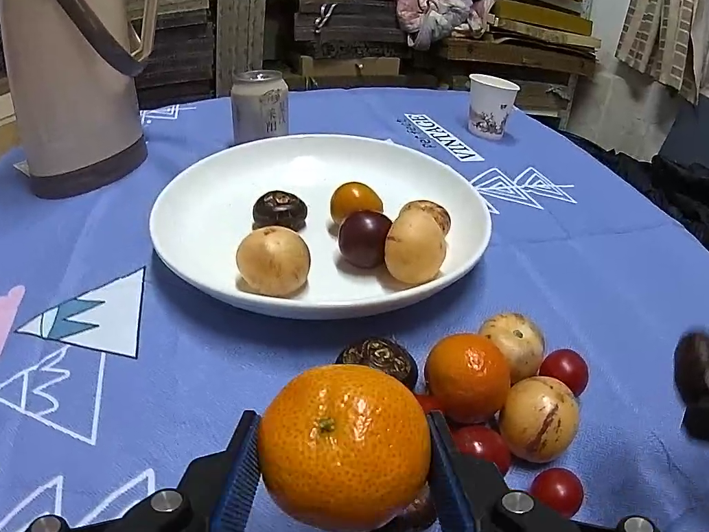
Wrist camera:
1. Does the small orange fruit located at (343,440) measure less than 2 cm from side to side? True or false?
false
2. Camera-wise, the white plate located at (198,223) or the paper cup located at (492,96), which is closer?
the white plate
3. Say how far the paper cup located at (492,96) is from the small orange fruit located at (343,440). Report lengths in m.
~0.549 m
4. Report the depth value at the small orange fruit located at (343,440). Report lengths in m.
~0.094 m
